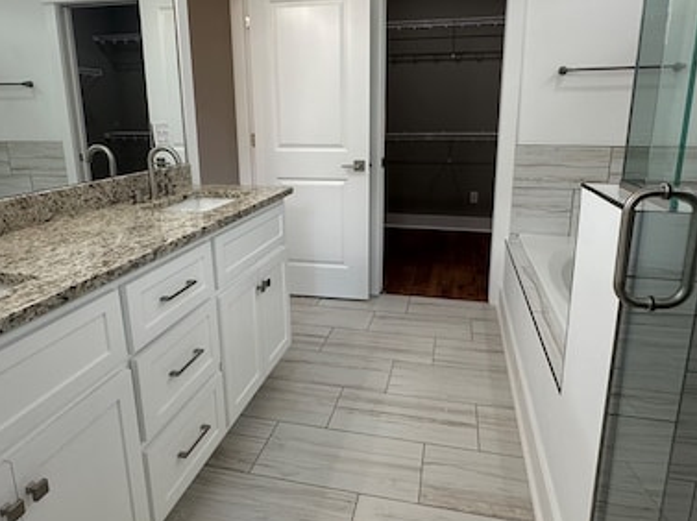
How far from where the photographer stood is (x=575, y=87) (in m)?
2.61

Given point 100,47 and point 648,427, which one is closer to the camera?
point 648,427

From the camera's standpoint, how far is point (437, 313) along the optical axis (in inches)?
117

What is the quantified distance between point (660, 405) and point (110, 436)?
1.26 metres

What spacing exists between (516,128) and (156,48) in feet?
6.57

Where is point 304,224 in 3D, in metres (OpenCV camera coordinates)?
(-0.29, -0.25, 3.06)

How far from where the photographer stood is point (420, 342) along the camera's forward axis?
2.61 metres

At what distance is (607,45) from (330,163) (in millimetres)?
1699

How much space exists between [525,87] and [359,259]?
144 centimetres

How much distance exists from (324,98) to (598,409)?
2.26 m

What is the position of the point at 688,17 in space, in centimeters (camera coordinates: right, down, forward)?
(77, -55, 102)

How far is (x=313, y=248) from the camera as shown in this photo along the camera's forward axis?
10.2ft

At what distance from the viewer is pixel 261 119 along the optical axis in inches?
114

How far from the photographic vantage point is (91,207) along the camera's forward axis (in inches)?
67.9

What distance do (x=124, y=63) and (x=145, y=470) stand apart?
4.95 ft

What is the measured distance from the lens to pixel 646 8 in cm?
121

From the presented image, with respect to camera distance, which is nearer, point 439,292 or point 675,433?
point 675,433

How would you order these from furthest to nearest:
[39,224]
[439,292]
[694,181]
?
[439,292] > [39,224] > [694,181]

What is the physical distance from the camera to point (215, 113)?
336 cm

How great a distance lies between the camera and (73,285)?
37.8 inches

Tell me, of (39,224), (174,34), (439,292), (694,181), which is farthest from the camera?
(439,292)

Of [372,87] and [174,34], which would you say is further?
[372,87]

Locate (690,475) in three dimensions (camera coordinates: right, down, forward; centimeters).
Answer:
(83, 51, 119)
